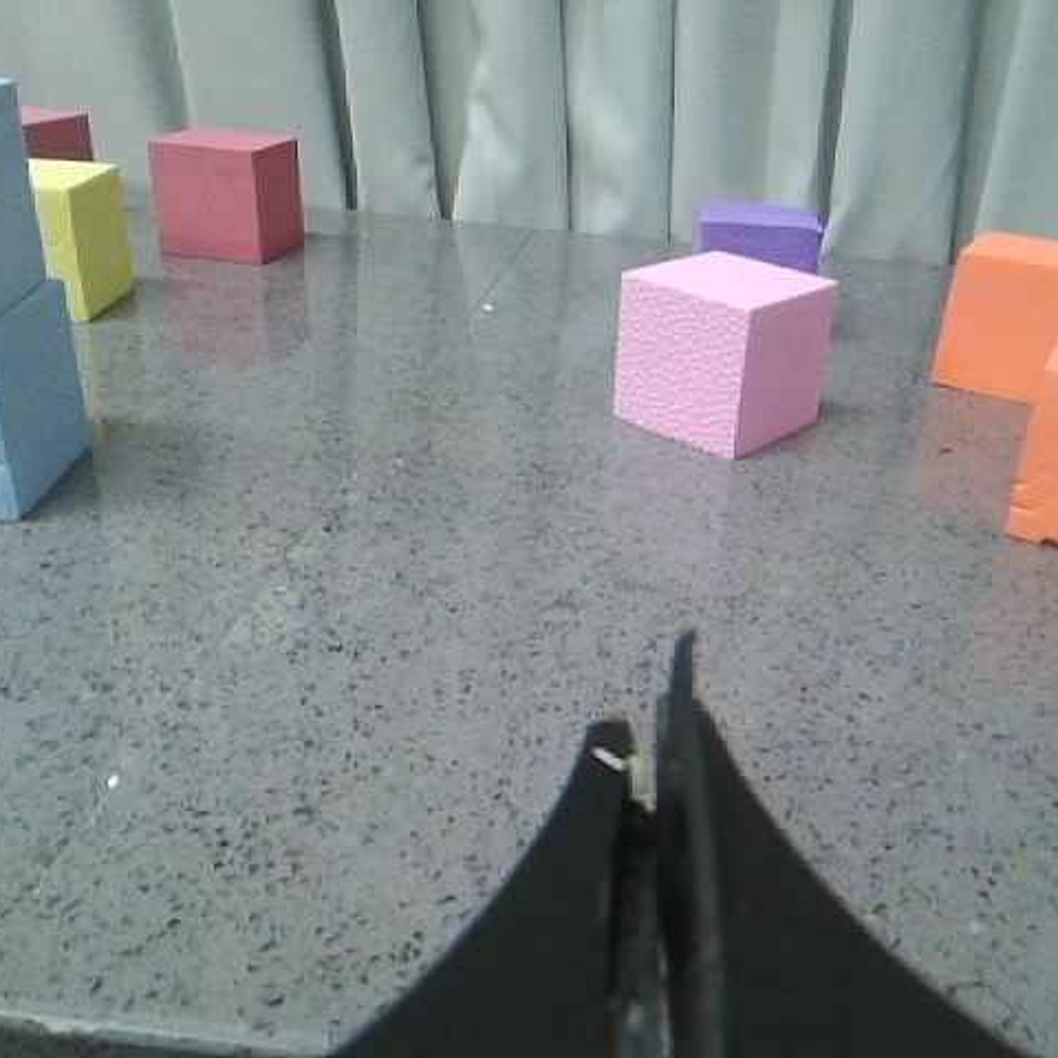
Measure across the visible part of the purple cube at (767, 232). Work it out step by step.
Physical size ≈ 6.0 cm
Endpoints: (699, 221), (821, 242)
Size in pixels = √((821 - 699)² + (242 - 221)²) = 124 px
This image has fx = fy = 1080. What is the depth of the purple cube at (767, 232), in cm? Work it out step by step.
Depth = focal length · physical size / size in pixels = 1080 · 6.0 / 124 = 52.3 cm
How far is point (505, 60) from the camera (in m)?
0.702
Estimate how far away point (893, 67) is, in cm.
68.2
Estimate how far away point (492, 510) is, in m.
0.359
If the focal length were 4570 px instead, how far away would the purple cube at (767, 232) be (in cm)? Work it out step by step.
Depth = focal length · physical size / size in pixels = 4570 · 6.0 / 124 = 221.1 cm
